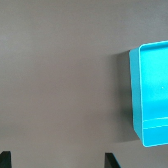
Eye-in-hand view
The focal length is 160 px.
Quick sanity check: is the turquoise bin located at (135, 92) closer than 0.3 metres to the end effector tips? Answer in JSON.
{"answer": false}
